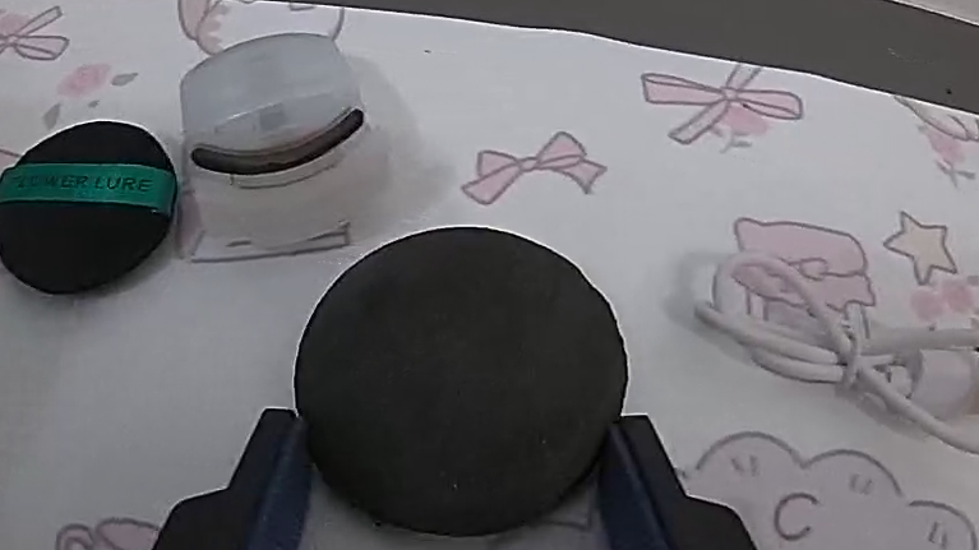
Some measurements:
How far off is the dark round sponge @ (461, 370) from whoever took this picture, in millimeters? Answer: Approx. 116 mm.
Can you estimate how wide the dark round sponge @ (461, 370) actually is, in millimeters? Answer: Approx. 49 mm.
